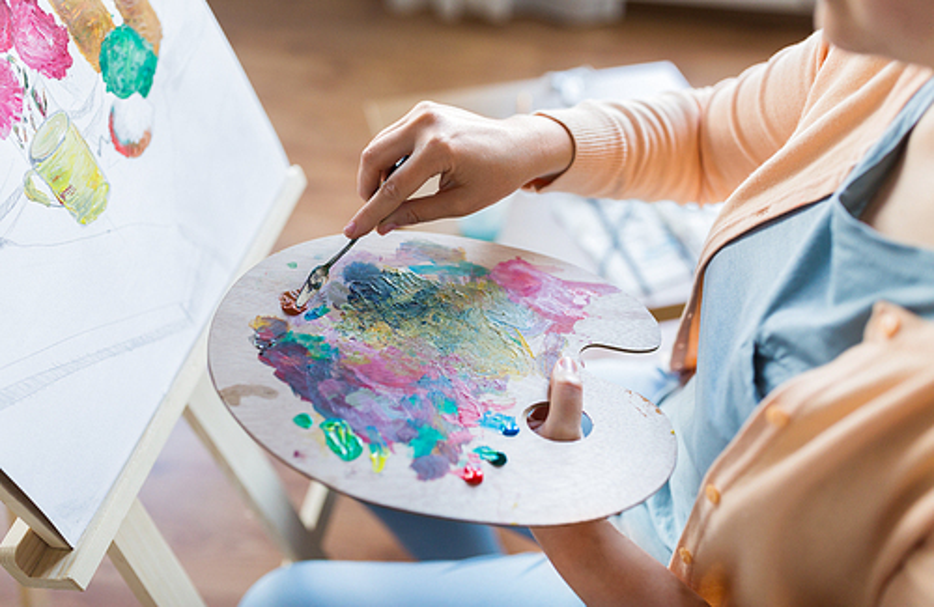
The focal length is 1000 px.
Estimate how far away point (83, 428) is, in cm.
70.0
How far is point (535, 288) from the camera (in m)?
0.77
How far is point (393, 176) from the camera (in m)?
0.74
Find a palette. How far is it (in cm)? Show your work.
Location: (441, 378)
Endpoints: (213, 329), (673, 434)
Size in the image = √((673 - 213)² + (434 - 329)²) = 472 px
Real size ≈ 32.0 cm
Depth = focal length · real size / size in the image = 1000 · 32.0 / 472 = 67.8 cm
